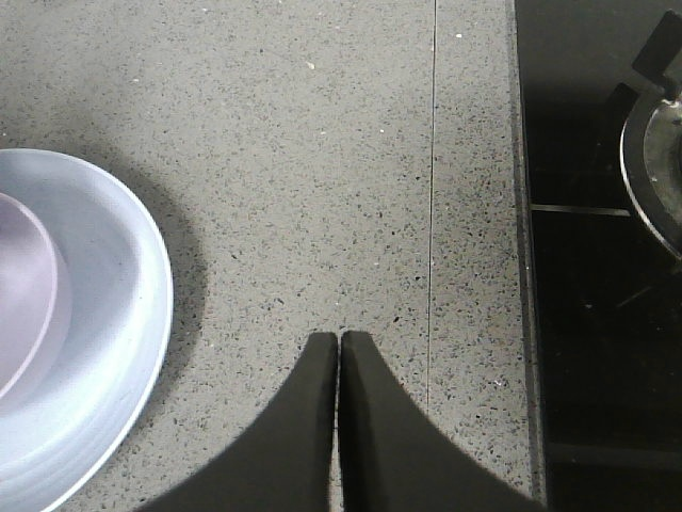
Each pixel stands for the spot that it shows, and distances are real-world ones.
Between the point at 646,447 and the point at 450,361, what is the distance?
10.4 cm

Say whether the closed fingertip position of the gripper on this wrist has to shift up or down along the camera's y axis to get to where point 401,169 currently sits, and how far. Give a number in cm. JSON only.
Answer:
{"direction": "up", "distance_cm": 7.6}

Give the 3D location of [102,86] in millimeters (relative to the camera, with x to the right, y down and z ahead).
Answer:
(-177, -112, 393)

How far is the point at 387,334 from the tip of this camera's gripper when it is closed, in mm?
182

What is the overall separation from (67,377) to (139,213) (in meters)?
0.098

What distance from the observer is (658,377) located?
0.928 ft

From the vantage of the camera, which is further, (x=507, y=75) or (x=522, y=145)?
(x=507, y=75)

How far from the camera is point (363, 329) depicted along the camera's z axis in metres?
0.301

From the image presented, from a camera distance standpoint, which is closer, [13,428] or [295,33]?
[13,428]

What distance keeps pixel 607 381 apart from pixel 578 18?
27.4cm

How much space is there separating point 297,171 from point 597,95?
0.215 metres

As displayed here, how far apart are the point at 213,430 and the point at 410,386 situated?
10.8 centimetres

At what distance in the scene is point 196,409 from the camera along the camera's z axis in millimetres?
285

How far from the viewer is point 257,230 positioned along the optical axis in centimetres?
33.3

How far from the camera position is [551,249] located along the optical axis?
1.045ft

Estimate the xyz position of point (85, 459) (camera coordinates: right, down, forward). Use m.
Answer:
(-0.126, 0.109, 0.261)

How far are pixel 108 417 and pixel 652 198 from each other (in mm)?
338

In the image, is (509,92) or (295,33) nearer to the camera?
(509,92)

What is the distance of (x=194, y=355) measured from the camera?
11.74 inches

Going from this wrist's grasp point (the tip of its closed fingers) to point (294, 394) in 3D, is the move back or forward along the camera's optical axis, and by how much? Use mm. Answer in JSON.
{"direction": "back", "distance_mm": 33}

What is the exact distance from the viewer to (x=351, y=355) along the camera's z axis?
0.102 meters

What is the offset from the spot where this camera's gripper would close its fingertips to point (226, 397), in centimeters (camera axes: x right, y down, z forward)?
(-6.3, 5.7, 16.7)

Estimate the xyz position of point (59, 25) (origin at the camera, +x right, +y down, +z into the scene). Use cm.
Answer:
(-22.7, -17.2, 42.5)

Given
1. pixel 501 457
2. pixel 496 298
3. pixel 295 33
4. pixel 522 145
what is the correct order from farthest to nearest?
pixel 295 33, pixel 522 145, pixel 496 298, pixel 501 457

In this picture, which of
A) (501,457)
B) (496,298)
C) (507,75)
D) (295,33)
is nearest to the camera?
(501,457)

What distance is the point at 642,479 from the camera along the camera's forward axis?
0.857 ft

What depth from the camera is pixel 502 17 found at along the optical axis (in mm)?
410
